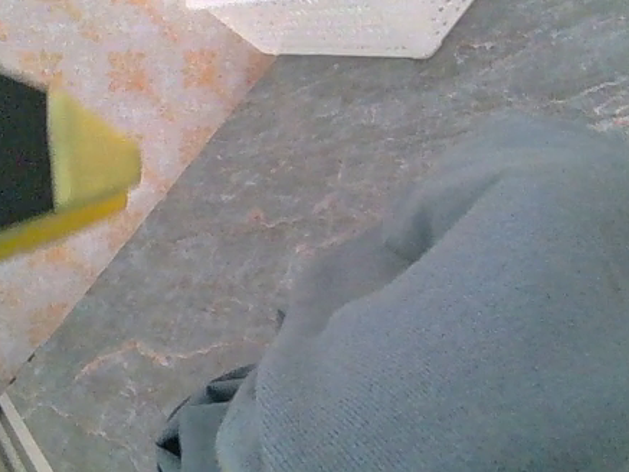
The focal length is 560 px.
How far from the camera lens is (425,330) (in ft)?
0.257

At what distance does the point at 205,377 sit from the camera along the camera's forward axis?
416 millimetres

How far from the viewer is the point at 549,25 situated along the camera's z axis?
447 millimetres

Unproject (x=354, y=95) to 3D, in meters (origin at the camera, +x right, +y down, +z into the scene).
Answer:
(0.038, -0.132, 0.539)

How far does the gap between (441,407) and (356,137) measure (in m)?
0.443

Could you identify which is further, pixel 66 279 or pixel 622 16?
pixel 66 279

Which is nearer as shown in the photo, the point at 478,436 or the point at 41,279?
the point at 478,436

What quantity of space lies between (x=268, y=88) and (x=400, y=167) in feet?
0.880

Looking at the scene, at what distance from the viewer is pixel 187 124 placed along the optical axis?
0.724 metres

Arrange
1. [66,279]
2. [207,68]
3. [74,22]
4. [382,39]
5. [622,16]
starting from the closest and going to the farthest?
[622,16]
[382,39]
[74,22]
[66,279]
[207,68]

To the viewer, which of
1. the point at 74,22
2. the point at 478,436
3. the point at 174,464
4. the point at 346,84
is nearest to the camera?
the point at 478,436

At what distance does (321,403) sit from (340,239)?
14.08 inches

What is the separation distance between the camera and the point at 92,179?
17.8cm

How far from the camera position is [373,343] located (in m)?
0.078

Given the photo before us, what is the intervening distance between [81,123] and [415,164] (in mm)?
297

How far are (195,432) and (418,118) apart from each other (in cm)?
29.9

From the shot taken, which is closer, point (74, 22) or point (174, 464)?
point (174, 464)

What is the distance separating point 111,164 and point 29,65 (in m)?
0.497

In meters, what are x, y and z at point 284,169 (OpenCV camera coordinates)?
(-0.028, -0.062, 0.529)

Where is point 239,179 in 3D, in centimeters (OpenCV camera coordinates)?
(-7.4, -5.6, 56.3)

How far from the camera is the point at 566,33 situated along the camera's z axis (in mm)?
429

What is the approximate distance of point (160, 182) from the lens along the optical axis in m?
0.716

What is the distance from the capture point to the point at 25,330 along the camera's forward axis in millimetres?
645
